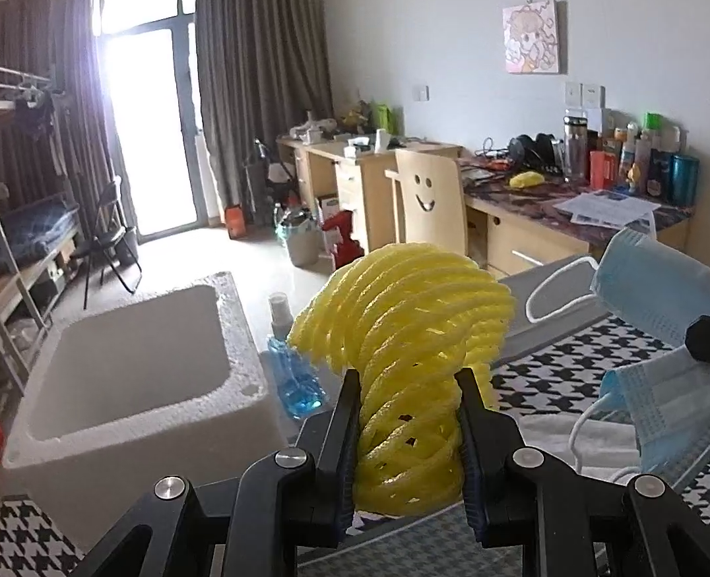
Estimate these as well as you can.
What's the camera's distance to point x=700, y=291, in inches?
4.9
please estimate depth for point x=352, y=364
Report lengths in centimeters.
10.8
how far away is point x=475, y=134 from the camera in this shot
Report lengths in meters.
1.715
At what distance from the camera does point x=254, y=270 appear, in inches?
100.6
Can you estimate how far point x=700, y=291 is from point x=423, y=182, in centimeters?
106.7
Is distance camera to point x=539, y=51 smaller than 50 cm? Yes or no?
no
